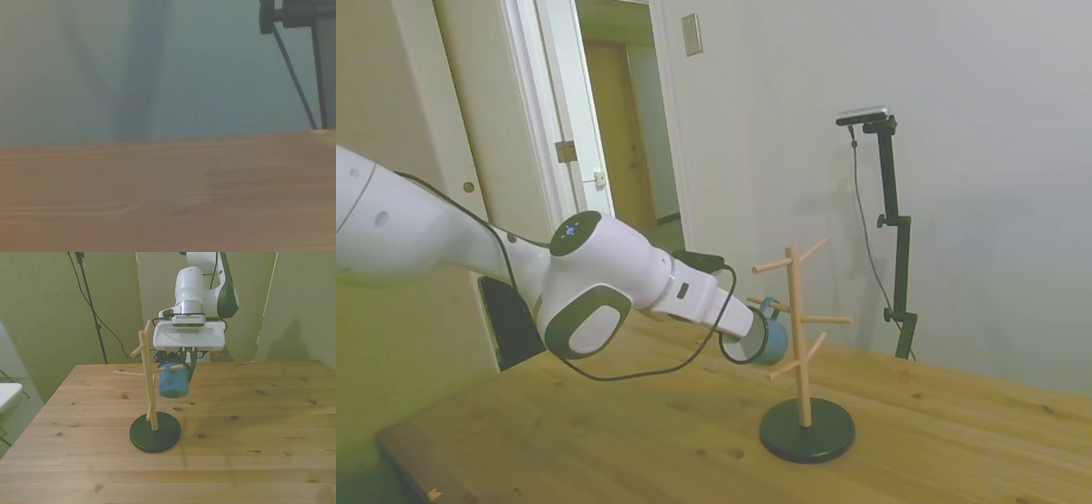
Q: Would you say the surface at (317, 247) is behind the surface at (9, 136), depth-wise, from the camera's view? (Y/N)
A: N
Q: depth from camera for the surface at (148, 203)
A rough figure will do.
A: 44 cm
Q: Quick sanity check: the surface at (226, 58) more than 200 cm out from the camera? (Y/N)
A: N
Q: Say the depth of the surface at (24, 28). A rough figure will do.
A: 78 cm
Q: Between the surface at (262, 99) and the surface at (54, 162), which is nearer the lens?
A: the surface at (54, 162)
Q: Let me check the distance from the surface at (317, 247) to the surface at (262, 99). A rough figure will do.
A: 47 cm
Q: Can you measure the surface at (54, 162) to the surface at (148, 203)? A rough figure will do.
A: 9 cm
Q: What's the spatial distance between the surface at (24, 28) and the surface at (9, 136)? A rough figure will do.
A: 16 cm
